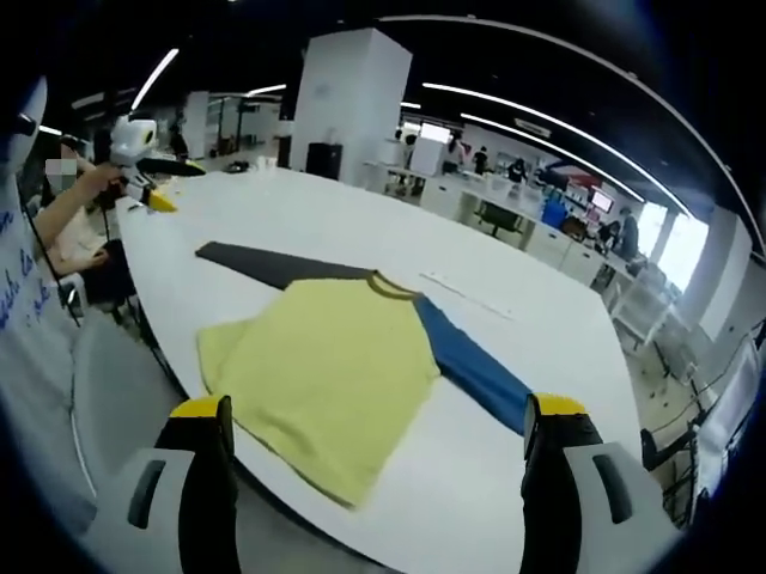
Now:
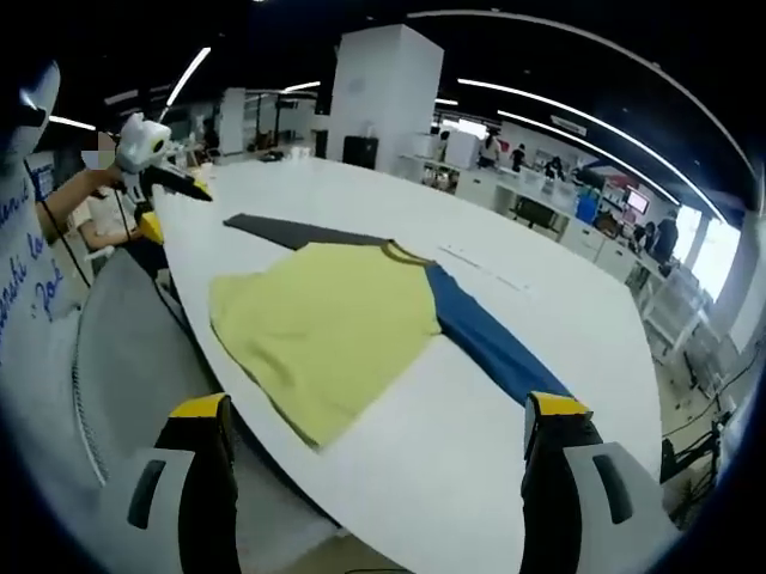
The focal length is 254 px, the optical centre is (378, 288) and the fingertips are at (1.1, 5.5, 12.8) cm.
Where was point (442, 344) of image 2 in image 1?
[443, 387]
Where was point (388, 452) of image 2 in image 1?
[414, 500]
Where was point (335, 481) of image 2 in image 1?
[374, 533]
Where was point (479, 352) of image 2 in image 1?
[478, 390]
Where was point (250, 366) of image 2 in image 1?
[265, 436]
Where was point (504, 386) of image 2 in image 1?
[506, 422]
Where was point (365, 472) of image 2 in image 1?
[398, 521]
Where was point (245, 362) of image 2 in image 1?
[259, 432]
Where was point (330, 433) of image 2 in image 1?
[360, 493]
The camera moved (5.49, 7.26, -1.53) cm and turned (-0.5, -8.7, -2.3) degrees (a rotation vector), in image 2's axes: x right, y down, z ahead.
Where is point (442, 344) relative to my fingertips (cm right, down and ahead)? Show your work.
In image 1: (443, 387)
Lens distortion: too large to triangulate
Estimated depth ~ 36.6 cm
Right of the camera ~ 9.6 cm
Down from the camera ~ 8.6 cm
From the fingertips = (right, down, depth) - fingertips = (9.6, 8.6, 36.6) - (1.1, 5.5, 12.8) = (8.5, 3.1, 23.8) cm
Between the fingers? no
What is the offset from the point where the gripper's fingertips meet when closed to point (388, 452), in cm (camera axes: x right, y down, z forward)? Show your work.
In image 1: (414, 500)
Lens distortion: too large to triangulate
Estimated depth ~ 22.6 cm
Right of the camera ~ 1.1 cm
Down from the camera ~ 17.3 cm
From the fingertips = (right, down, depth) - fingertips = (1.1, 17.3, 22.6) - (1.1, 5.5, 12.8) = (0.0, 11.8, 9.8) cm
Between the fingers? no
